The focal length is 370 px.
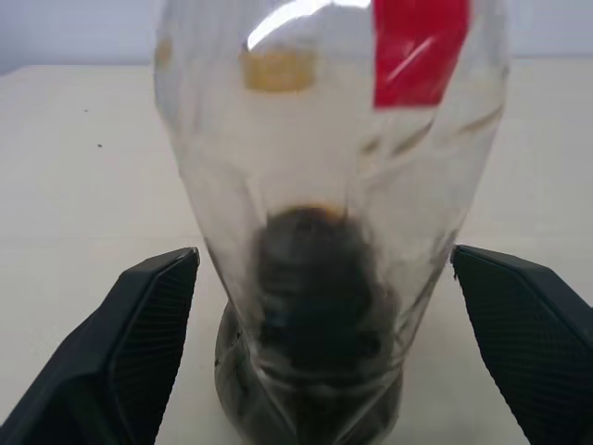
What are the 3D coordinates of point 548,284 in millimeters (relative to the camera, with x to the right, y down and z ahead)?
(49, 12, 72)

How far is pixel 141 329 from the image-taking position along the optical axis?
66 mm

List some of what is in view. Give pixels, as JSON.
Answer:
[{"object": "little dark drink", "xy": [316, 307]}]

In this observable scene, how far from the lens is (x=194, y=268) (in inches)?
3.79

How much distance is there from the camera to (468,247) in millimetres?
98

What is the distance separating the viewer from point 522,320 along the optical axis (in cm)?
7.3

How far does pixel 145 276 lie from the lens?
74 mm

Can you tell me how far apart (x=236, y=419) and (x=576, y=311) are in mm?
75

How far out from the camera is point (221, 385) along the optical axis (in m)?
0.091

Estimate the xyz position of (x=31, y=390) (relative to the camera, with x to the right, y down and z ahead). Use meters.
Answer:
(-0.040, 0.025, 0.055)

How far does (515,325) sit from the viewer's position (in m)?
0.074

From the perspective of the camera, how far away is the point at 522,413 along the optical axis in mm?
72

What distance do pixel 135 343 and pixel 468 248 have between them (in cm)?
8.1
